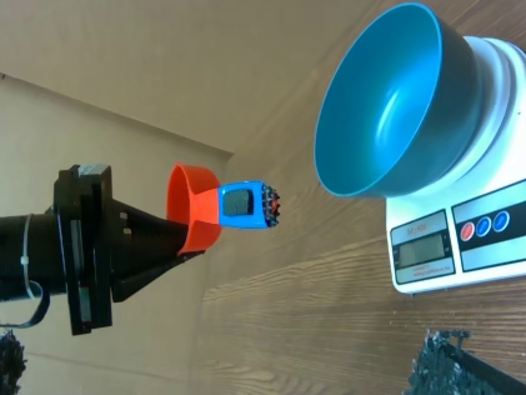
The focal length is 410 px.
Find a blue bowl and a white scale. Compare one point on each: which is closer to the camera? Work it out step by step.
Blue bowl: pixel (397, 121), depth ≈ 40.5 cm
White scale: pixel (476, 228), depth ≈ 31.2 cm
Compare the depths: 31.2 < 40.5
Answer: white scale
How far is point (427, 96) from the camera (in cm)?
37.8
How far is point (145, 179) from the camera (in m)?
1.043
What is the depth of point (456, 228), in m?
0.328
